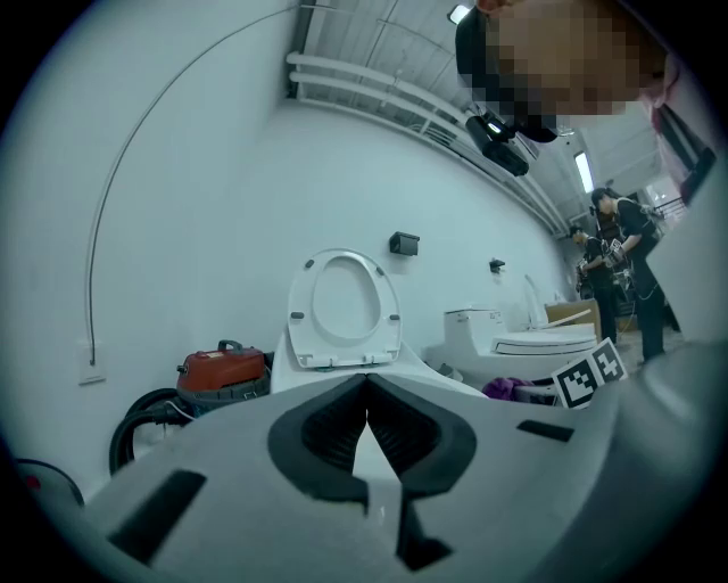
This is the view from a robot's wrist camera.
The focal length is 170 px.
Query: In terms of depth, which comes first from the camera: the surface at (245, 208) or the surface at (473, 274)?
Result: surface at (245, 208)
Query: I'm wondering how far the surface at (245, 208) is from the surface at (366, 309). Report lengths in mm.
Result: 913
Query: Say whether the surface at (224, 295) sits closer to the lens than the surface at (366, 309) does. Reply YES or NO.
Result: NO
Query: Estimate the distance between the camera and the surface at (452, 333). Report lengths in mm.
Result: 851
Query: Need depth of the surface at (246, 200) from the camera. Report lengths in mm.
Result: 838
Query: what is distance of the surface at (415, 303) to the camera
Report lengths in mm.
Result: 1090
